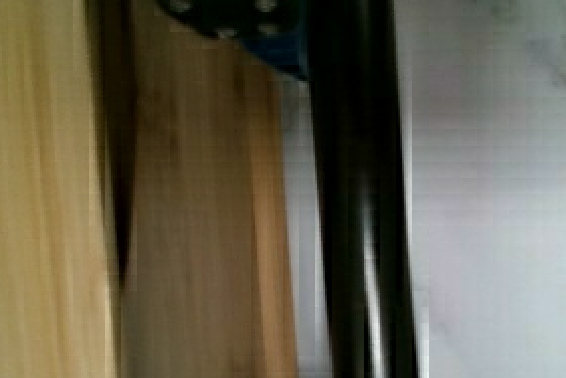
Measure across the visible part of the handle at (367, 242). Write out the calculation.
True span ~ 2.0 cm
Opposite edges: (324, 246), (407, 240)
Apparent span = sqrt((407 - 324)**2 + (246 - 240)**2) = 83 px
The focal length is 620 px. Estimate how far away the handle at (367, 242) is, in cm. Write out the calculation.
Depth = focal length * true span / apparent span = 620 * 2.0 / 83 = 14.9 cm
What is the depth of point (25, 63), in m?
0.110
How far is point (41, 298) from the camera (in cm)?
11.2
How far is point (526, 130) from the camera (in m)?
0.222
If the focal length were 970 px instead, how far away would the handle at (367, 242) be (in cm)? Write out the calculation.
Depth = focal length * true span / apparent span = 970 * 2.0 / 83 = 23.4 cm
